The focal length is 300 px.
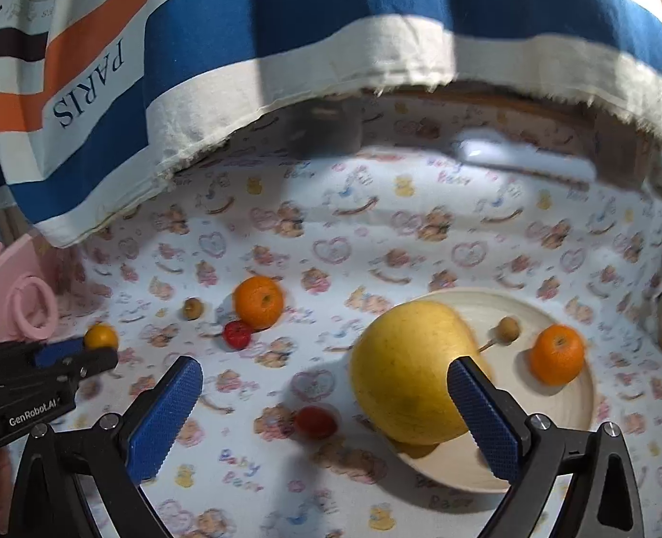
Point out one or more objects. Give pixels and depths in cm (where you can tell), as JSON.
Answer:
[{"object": "cream round plate", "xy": [571, 420]}, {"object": "small orange mandarin", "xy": [558, 355], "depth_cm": 16.6}, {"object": "large yellow pomelo-like fruit", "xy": [410, 376], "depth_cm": 12.9}, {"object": "ring", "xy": [24, 304]}, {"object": "yellow-orange fruit", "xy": [101, 336], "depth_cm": 16.3}, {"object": "red cherry-tomato-like fruit", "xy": [315, 422], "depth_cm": 17.3}]

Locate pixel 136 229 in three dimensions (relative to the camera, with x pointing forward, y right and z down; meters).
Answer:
(0.300, -0.236, -0.048)

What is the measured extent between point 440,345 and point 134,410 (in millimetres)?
130

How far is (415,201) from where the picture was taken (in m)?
0.235

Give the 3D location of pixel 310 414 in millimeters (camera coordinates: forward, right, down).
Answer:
(178, -13, 96)

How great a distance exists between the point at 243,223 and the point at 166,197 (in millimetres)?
96

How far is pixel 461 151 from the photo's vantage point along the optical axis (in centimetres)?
22.3

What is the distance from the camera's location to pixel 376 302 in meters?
0.301

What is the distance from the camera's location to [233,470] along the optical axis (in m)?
0.157

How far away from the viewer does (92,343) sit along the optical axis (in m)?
0.160

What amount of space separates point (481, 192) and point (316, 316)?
19.6 cm

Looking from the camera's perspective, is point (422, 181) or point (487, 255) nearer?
point (422, 181)

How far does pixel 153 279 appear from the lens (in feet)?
1.120

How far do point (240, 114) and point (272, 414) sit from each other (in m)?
0.213

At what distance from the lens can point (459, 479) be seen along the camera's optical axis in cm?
12.8

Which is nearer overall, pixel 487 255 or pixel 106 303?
pixel 487 255

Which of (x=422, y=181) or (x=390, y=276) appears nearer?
(x=422, y=181)

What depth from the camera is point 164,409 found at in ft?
0.239
